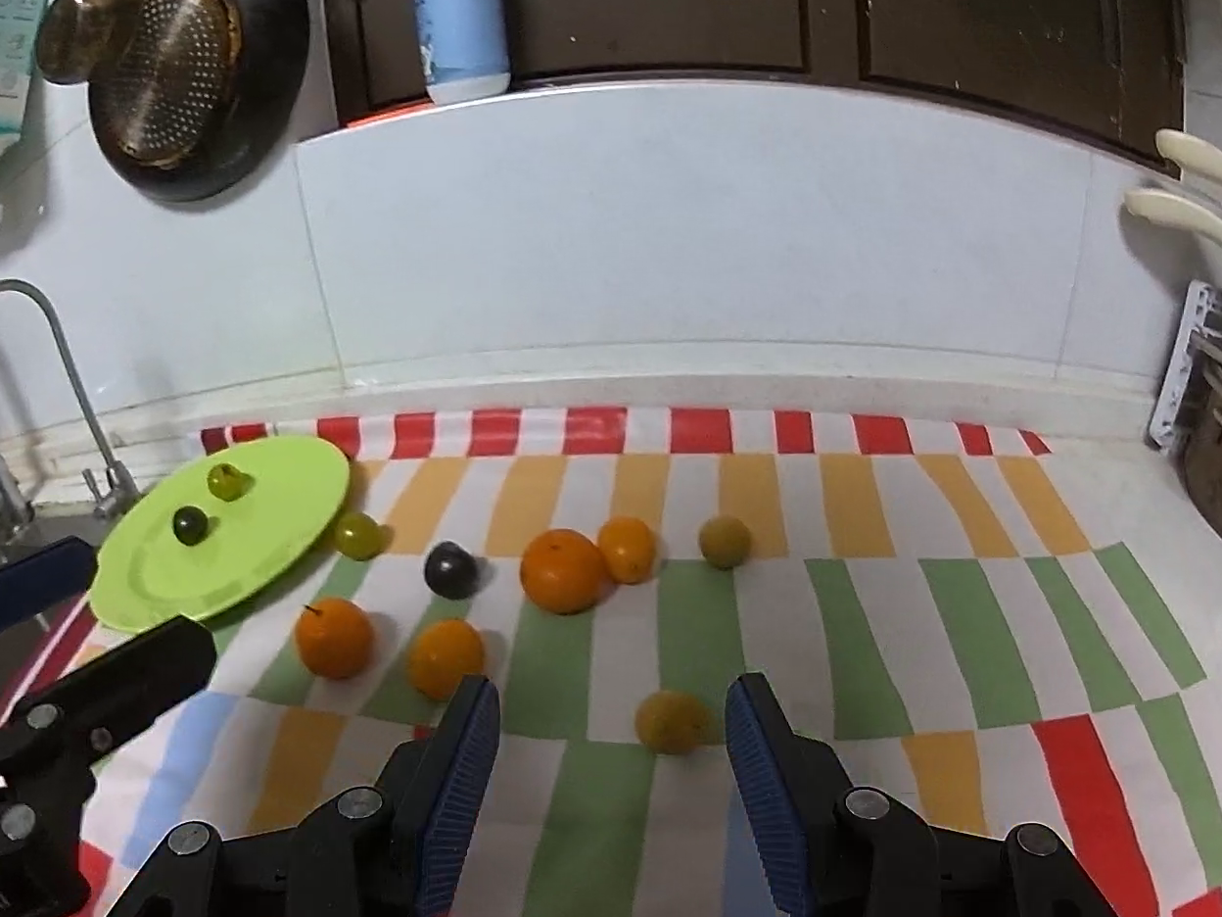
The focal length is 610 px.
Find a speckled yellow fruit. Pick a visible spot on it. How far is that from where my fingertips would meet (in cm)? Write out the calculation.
Where the fingertips would meet: pixel (617, 692), depth ~ 12.9 cm
Speckled yellow fruit: pixel (671, 720), depth ~ 22.3 cm
Ahead = object depth - fingertip depth = 22.3 - 12.9 = 9.4 cm
Right of the fingertips ~ 2.1 cm
Down from the fingertips ~ 3.8 cm
Straight-line distance = sqrt(ahead**2 + right**2 + down**2) = sqrt(9.4**2 + 2.1**2 + 3.8**2) = 10.4 cm
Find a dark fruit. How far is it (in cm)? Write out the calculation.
Location: (447, 570)
Edge pixels: (427, 555), (475, 590)
Apparent size = sqrt((475 - 427)**2 + (590 - 555)**2) = 59 px
Physical size ~ 3.1 cm
Depth = focal length * physical size / apparent size = 610 * 3.1 / 59 = 32.1 cm
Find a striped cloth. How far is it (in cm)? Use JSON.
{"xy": [992, 663], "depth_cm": 24.8}
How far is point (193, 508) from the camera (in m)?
0.358
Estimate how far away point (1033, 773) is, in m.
0.198
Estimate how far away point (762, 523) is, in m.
0.346
